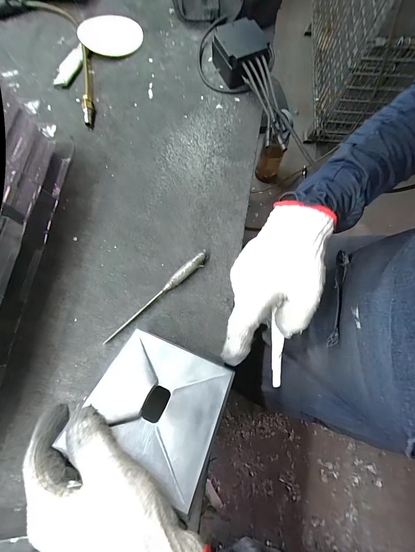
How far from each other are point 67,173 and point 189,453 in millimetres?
428

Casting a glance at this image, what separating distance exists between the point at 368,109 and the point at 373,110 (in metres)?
0.026

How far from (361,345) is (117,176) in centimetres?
42.3

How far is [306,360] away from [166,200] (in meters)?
0.336

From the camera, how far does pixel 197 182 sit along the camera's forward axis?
0.382 meters

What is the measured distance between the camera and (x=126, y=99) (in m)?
0.425

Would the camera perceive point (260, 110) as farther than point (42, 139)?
Yes

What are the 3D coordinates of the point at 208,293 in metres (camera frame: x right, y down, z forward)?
(0.001, 0.025, 0.334)

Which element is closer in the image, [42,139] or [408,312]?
[408,312]

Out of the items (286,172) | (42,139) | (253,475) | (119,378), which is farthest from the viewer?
(286,172)

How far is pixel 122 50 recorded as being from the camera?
0.451m

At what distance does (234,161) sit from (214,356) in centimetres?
30.5

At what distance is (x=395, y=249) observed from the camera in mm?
286

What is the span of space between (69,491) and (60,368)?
0.164 m

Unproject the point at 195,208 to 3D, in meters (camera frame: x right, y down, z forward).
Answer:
(-0.018, -0.104, 0.369)

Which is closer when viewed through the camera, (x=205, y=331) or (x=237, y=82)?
(x=205, y=331)

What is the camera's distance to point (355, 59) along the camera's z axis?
1042mm

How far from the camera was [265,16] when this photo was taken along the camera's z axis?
0.563 meters

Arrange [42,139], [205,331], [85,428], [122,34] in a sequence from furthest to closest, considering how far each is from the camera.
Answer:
[122,34] > [42,139] > [205,331] > [85,428]

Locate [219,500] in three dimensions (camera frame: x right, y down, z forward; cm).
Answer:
(4.6, 85.2, 90.8)

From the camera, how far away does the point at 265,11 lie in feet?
1.757

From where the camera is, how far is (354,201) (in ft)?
0.830

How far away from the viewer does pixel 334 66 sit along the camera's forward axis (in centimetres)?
133.1
